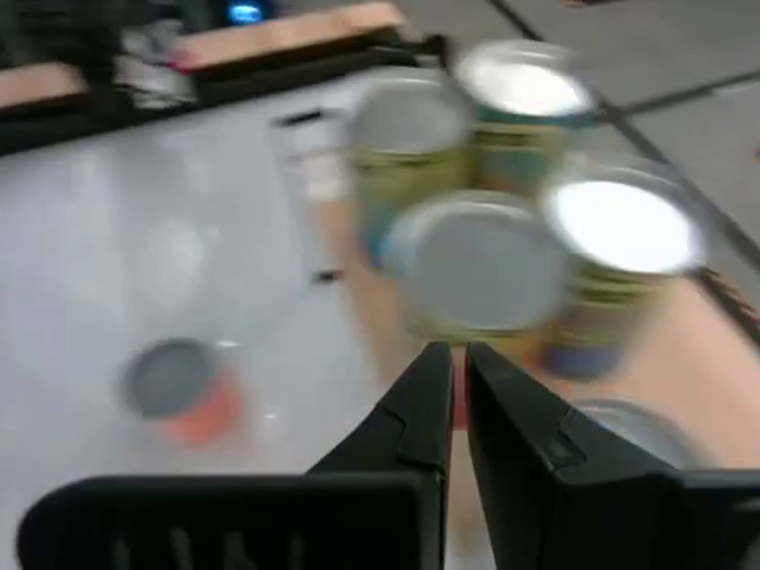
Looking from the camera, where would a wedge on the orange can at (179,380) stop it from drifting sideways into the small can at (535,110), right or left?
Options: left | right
right
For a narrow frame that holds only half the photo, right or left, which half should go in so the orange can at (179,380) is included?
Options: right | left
left
